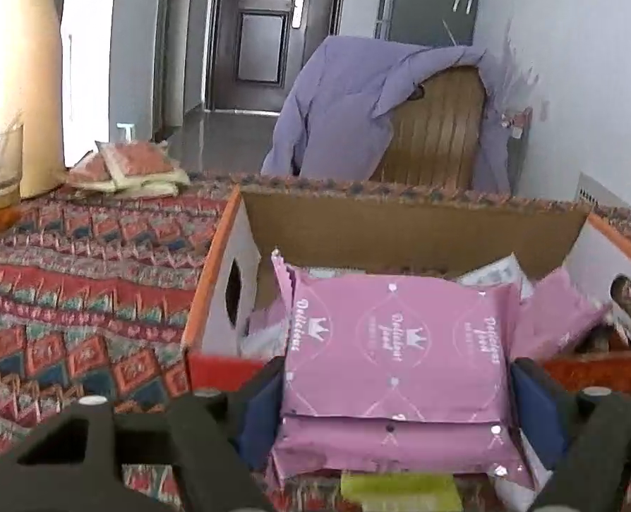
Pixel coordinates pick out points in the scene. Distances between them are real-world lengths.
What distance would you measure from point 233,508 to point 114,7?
2.875m

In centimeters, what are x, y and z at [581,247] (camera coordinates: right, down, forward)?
(24.9, -0.7, 45.3)

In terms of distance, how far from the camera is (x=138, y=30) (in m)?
2.839

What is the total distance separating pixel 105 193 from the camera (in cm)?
60.1

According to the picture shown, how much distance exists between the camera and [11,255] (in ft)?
1.458

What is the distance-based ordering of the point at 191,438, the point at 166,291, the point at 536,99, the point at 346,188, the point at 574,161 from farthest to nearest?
the point at 536,99 → the point at 574,161 → the point at 346,188 → the point at 166,291 → the point at 191,438

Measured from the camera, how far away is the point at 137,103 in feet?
10.086

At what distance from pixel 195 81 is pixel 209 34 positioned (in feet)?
1.591

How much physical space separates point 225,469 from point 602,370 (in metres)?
0.241

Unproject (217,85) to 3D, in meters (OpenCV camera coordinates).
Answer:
(-0.929, -1.536, 4.612)

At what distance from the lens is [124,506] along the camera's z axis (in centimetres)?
6.3

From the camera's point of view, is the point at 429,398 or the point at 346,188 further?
the point at 346,188

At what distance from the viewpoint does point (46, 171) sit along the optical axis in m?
0.584

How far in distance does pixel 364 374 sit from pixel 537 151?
6.680 feet

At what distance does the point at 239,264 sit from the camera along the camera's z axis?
385mm

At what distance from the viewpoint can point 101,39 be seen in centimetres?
242.7

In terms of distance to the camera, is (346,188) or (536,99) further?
(536,99)

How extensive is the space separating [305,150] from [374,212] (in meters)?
0.840

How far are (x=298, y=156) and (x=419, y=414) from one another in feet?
3.858

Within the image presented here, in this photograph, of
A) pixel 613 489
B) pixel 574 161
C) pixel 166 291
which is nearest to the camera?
pixel 613 489

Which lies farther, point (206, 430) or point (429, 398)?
point (429, 398)

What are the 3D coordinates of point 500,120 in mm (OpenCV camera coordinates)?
(442, -332, 1196)

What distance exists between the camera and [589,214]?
1.478ft
